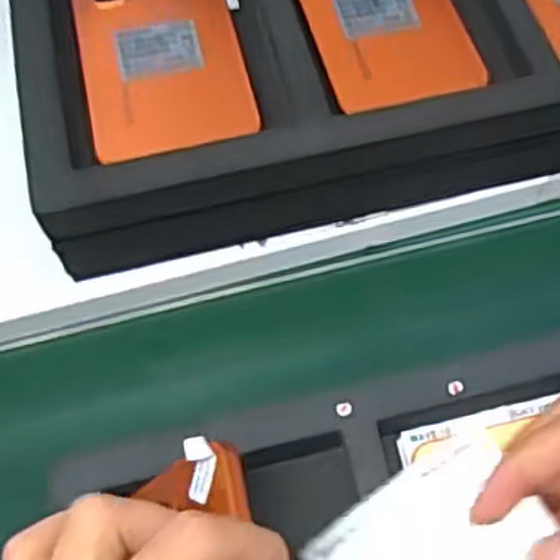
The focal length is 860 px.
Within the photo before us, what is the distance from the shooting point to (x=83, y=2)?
458 mm

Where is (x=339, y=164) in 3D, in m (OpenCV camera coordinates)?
(0.029, -0.056, 0.410)

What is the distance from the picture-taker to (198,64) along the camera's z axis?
0.432 metres

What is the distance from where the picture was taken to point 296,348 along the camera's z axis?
16.44 inches

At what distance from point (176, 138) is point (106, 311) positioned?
91 mm

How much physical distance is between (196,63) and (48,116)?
0.250ft

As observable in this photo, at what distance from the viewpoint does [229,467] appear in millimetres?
321

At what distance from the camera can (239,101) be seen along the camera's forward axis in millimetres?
419

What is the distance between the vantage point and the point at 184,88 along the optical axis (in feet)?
1.392

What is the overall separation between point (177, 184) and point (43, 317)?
9.6 cm

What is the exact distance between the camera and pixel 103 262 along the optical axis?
0.418m

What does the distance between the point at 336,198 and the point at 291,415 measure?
0.116 metres

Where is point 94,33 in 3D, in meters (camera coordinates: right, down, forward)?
(-0.092, -0.124, 0.445)

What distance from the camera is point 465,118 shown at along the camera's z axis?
0.407m

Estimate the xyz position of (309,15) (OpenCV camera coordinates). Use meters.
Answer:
(0.016, -0.138, 0.446)

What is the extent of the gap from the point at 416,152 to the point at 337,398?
129 mm

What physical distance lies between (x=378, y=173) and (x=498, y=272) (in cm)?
8.1

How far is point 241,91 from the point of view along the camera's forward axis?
42.2cm
